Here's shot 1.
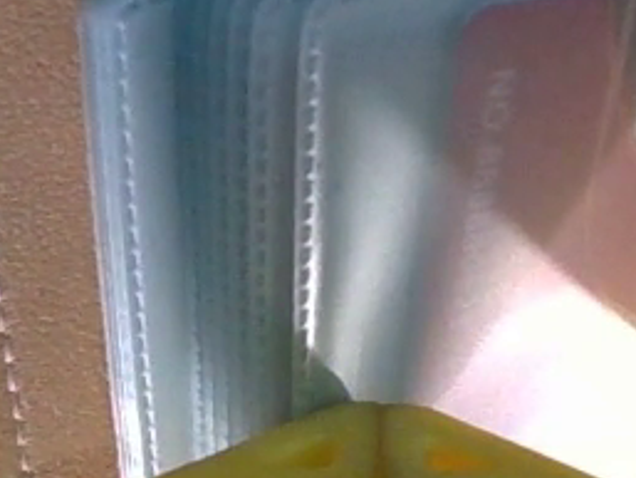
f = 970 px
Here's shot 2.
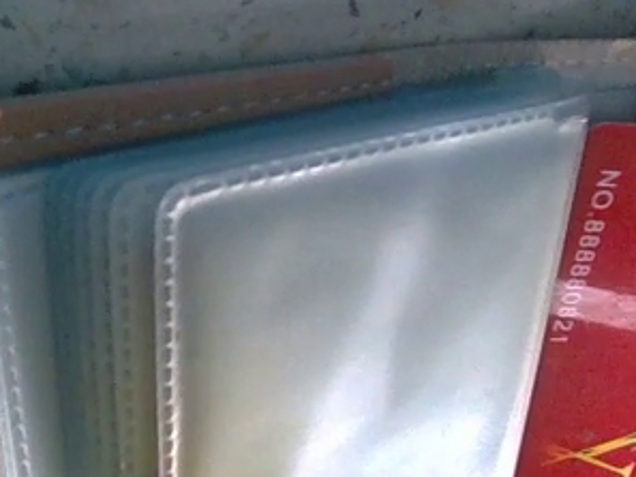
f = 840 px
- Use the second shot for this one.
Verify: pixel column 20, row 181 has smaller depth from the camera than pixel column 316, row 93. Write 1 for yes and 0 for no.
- 1
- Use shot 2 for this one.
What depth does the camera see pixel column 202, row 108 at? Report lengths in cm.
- About 7.9 cm
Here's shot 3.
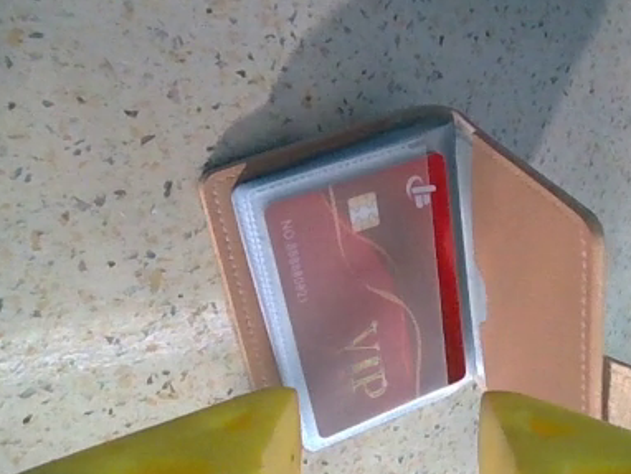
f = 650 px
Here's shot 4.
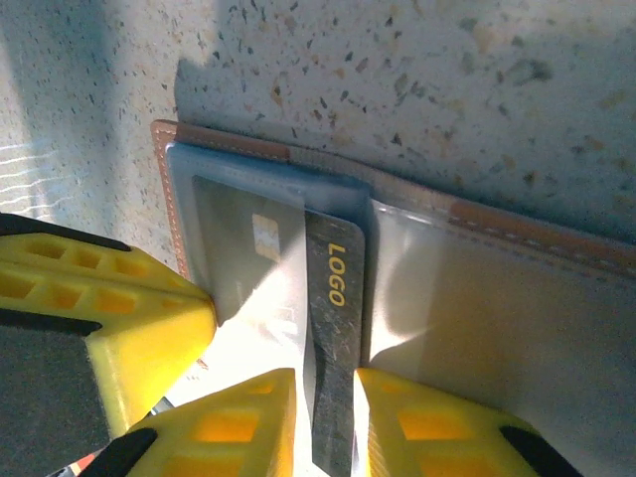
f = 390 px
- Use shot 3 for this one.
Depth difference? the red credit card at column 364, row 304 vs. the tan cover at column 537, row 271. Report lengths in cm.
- About 3.9 cm
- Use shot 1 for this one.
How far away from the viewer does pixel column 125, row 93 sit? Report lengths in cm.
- About 7.0 cm
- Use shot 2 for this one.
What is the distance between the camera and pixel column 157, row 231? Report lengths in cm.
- About 6.9 cm
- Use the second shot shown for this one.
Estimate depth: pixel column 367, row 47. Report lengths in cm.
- About 9.3 cm
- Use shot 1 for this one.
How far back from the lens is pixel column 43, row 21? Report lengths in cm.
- About 6.6 cm
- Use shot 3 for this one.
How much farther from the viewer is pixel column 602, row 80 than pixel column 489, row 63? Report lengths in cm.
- About 4.8 cm
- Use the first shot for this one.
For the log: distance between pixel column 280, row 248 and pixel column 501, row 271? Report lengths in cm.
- About 2.6 cm
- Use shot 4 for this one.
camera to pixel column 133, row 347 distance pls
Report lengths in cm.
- About 9.7 cm
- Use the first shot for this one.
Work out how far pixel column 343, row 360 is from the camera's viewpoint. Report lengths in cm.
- About 8.8 cm
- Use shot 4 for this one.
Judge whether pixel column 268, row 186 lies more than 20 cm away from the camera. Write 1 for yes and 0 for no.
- 0
